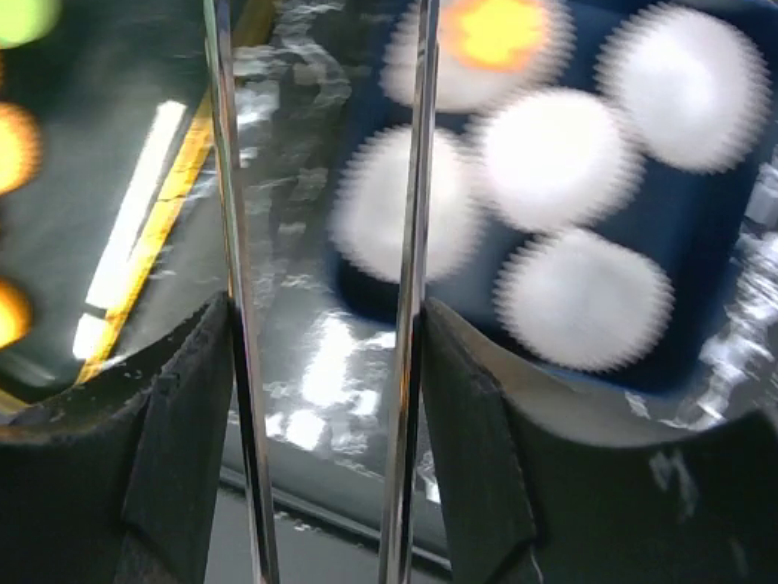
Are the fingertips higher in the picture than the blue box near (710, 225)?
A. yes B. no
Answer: B.
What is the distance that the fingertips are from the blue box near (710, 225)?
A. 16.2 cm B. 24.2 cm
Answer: B.
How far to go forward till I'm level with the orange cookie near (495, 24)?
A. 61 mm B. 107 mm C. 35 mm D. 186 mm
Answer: D.
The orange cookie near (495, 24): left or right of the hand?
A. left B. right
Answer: B.
